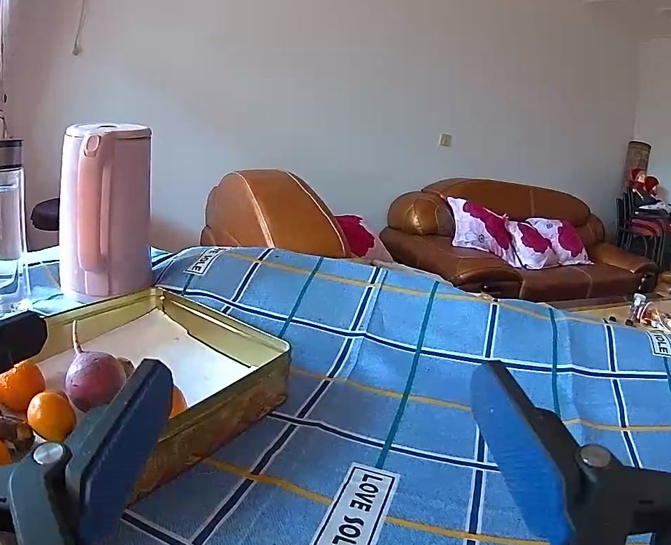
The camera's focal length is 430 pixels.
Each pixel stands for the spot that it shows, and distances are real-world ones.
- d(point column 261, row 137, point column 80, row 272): 2.21 m.
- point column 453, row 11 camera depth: 2.65 m.
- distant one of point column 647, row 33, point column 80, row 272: Point column 647, row 33.
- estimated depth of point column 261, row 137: 2.53 m.
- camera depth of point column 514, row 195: 2.97 m.
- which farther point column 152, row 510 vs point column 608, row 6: Point column 608, row 6.
